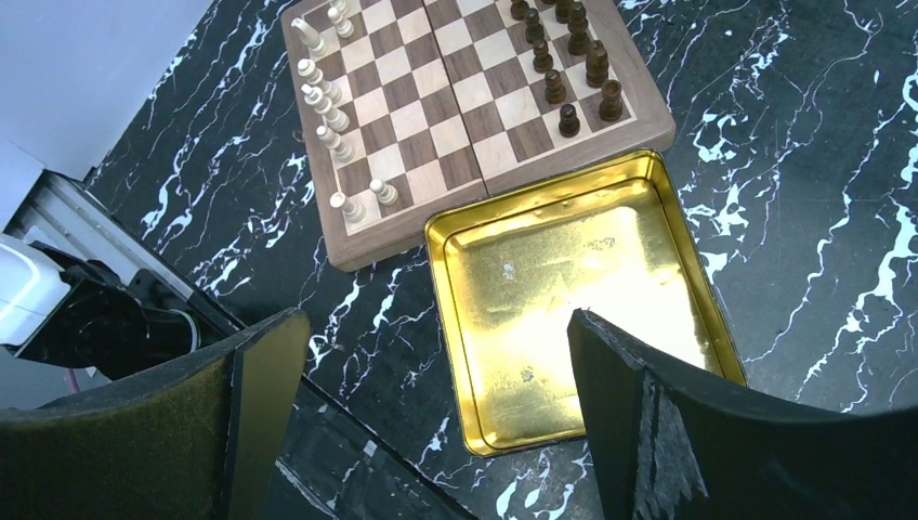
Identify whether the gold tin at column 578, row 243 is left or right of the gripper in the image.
right
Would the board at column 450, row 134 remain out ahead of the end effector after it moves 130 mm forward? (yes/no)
Yes
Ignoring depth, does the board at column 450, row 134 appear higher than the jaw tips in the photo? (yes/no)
Yes
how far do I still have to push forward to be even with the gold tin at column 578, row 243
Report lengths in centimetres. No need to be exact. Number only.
16
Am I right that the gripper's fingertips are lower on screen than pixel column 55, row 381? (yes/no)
No
